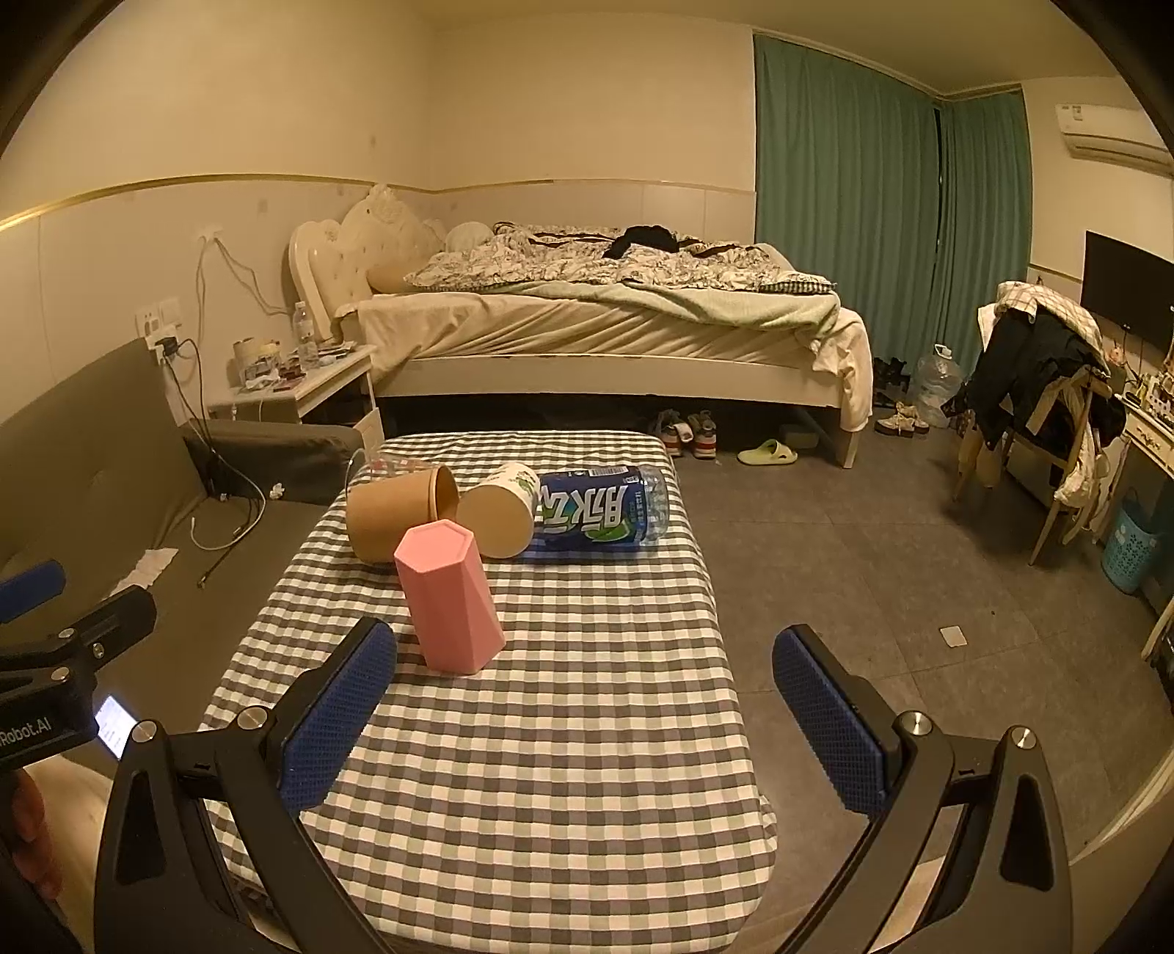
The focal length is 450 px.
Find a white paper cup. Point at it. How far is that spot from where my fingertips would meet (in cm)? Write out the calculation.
Where the fingertips would meet: pixel (590, 617), depth ≈ 12.9 cm
White paper cup: pixel (495, 508), depth ≈ 38.2 cm
Forward = object depth - fingertip depth = 38.2 - 12.9 = 25.3 cm
Right of the fingertips ≈ -7.9 cm
Down from the fingertips ≈ -2.3 cm
Total distance = √(forward² + right² + down²) = √(25.3² + (-7.9)² + (-2.3)²) = 26.6 cm
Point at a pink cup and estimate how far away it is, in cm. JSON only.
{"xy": [442, 574], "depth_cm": 25.7}
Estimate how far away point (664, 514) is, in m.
0.386
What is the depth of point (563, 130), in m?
2.188
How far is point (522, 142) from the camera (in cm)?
223.3
